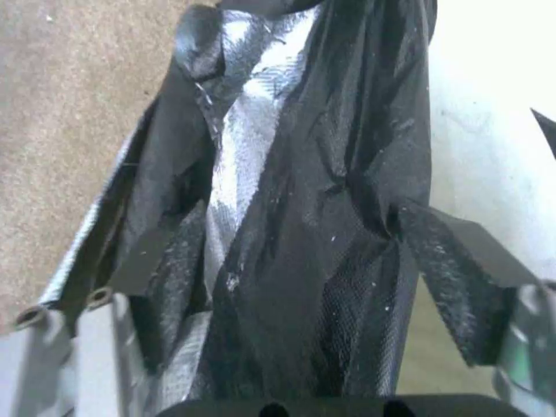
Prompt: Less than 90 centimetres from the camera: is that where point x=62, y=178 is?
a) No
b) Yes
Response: b

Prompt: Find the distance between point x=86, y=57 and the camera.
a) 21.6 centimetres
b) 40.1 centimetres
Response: b

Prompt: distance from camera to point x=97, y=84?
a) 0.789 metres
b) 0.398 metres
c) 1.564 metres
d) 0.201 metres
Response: b

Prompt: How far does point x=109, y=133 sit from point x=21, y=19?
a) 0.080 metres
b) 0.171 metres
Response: b

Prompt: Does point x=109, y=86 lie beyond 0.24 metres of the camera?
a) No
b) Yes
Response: b

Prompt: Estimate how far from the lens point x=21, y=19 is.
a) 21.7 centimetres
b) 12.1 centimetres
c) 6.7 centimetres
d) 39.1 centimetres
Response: d

